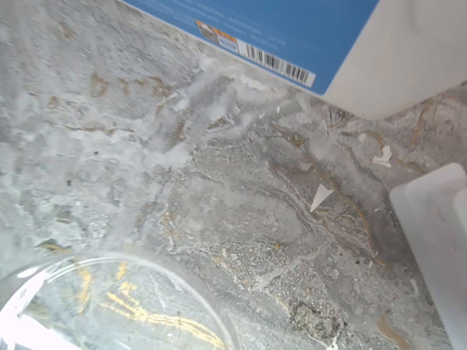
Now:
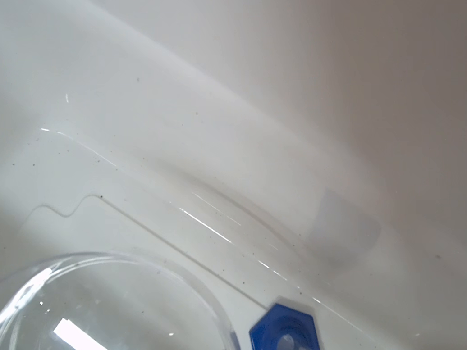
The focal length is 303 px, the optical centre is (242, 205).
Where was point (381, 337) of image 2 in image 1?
out of view
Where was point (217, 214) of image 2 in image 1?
out of view
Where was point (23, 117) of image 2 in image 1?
out of view
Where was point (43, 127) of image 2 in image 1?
out of view
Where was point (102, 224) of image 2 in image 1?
out of view
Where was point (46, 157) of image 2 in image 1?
out of view
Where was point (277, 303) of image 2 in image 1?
out of view
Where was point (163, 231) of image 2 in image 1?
out of view
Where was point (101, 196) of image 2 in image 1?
out of view
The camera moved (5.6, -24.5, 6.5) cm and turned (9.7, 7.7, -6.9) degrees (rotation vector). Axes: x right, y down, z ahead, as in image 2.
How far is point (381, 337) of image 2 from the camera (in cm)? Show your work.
Same point in image 1: out of view, so can't triangulate
Estimated depth ≈ 18.8 cm
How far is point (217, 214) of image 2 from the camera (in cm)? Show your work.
Same point in image 1: out of view, so can't triangulate
Estimated depth ≈ 18.6 cm
